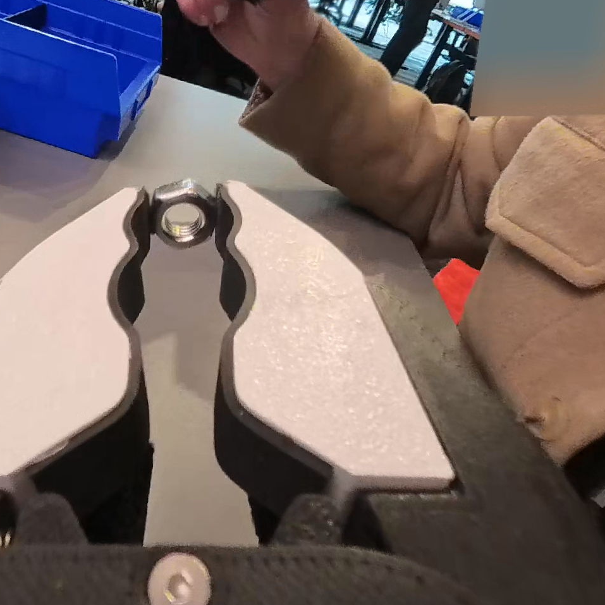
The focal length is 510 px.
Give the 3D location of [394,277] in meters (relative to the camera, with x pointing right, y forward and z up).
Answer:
(0.074, 0.485, 0.027)

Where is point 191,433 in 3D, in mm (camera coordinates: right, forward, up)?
(-61, 269, -66)

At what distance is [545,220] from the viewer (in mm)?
345

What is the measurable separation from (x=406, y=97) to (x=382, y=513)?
46.9 centimetres

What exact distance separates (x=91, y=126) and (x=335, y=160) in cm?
22.6

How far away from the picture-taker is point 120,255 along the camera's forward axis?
0.094m

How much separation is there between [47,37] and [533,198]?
368 mm

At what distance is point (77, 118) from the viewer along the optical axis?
40.2 cm

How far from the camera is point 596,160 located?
32.9cm

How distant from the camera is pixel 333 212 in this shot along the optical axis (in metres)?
0.542

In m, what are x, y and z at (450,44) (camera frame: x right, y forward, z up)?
(1.273, 4.762, 2.364)

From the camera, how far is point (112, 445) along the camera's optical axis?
6.8cm

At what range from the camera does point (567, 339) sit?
329mm

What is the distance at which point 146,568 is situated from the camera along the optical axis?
5.2 cm

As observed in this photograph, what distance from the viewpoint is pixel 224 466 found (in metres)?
0.080
